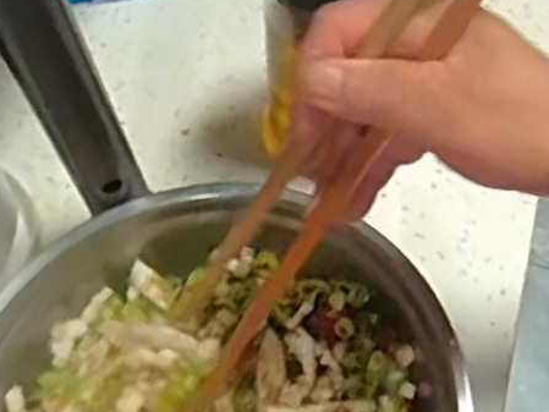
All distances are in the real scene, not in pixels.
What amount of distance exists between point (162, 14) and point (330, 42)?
1.030 feet

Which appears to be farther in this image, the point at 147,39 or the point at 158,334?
the point at 147,39

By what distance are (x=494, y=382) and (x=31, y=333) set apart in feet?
0.766

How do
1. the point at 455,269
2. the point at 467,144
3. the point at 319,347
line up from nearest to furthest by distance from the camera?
the point at 467,144 → the point at 319,347 → the point at 455,269

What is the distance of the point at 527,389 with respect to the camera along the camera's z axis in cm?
117.9

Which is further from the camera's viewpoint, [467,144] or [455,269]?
[455,269]

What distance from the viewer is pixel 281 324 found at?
0.417m

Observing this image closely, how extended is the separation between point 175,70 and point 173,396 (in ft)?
0.860

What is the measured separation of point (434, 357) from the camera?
0.396m

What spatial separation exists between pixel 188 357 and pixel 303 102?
0.140 m

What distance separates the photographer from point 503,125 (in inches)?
10.12

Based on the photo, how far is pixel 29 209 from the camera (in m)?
0.487

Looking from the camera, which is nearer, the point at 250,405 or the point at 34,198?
the point at 250,405

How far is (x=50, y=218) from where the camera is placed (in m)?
0.489

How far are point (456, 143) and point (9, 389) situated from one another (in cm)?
25.5

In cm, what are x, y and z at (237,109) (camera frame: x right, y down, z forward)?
(-2.2, -6.1, 51.8)

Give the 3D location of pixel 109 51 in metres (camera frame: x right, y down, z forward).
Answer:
(-0.108, -0.103, 0.558)

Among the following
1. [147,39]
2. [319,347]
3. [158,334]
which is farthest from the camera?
[147,39]

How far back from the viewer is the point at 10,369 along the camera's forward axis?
42.4 centimetres

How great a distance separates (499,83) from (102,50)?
14.17 inches

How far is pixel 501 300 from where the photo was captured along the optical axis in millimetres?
439

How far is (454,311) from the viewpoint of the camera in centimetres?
44.5

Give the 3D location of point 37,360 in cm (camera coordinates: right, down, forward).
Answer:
(-11.3, 7.3, 43.0)
